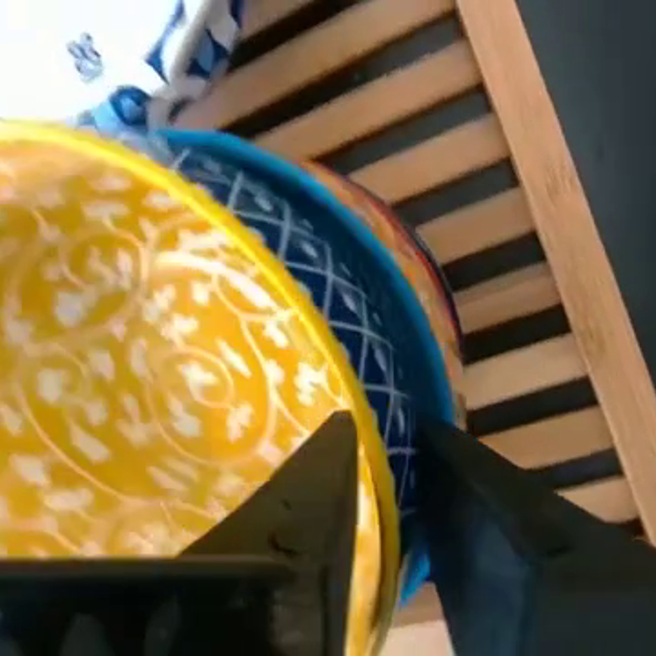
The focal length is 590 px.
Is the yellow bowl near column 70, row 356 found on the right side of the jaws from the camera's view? Nope.
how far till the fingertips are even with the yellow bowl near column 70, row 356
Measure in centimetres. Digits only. 4.3
